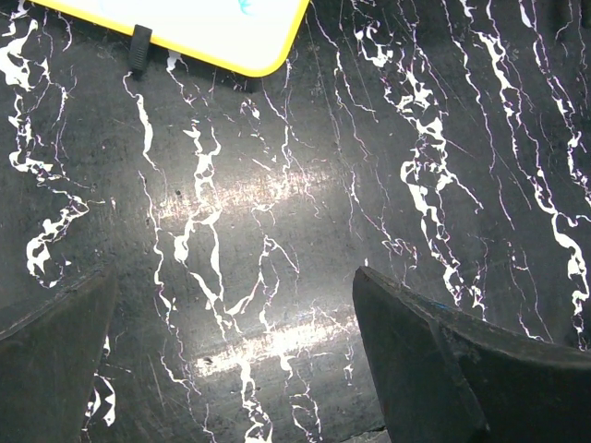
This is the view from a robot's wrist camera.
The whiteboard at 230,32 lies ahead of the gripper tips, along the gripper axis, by 219 millimeters.
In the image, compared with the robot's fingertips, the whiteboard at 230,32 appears higher.
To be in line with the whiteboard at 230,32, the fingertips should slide 4 millimeters to the left.
